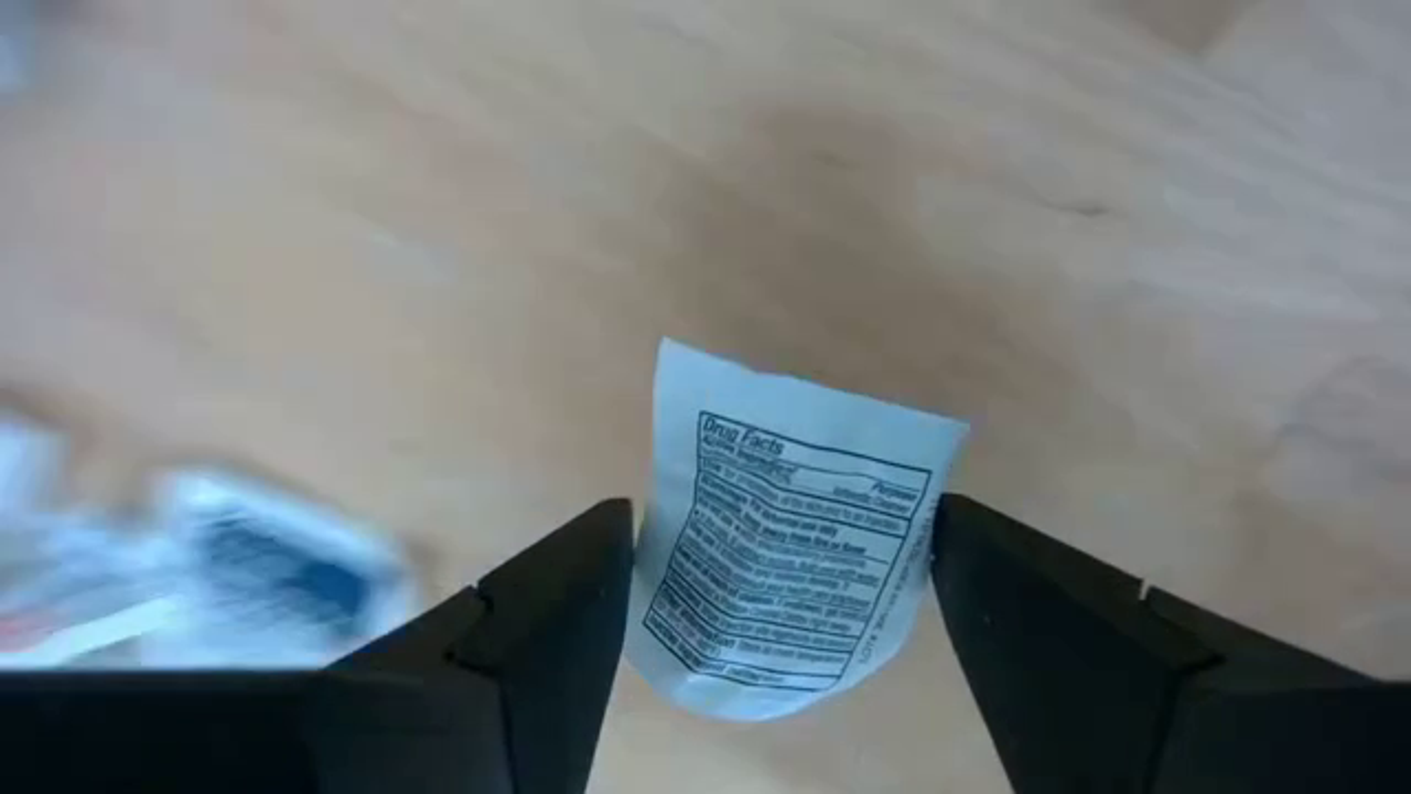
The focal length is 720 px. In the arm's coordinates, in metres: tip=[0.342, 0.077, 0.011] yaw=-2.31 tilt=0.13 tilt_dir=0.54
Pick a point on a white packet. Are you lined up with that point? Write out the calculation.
White packet: pixel (781, 587)
Spot straight below the gripper: (778, 520)
Offset right in the picture ≈ 0.001 m
Offset up in the picture ≈ -0.009 m
Picture right, in the arm's axes = (cos(yaw), sin(yaw)) = (cos(-2.31), sin(-2.31)) = (-0.674, -0.739)
Picture up, in the arm's axes = (-sin(yaw), cos(yaw)) = (0.739, -0.674)
Move = offset right * picture right + offset up * picture up = 0.001 * (-0.674, -0.739) + (-0.009) * (0.739, -0.674) = (-0.007, 0.005) m
Target = tip + move = (0.342, 0.077) + (-0.007, 0.005) = (0.335, 0.082) m
Length of the move = sqrt((-0.007)^2 + 0.005^2) = 0.009 m
Lined up (within 0.02 m)? 0.009 < 0.02, so yes
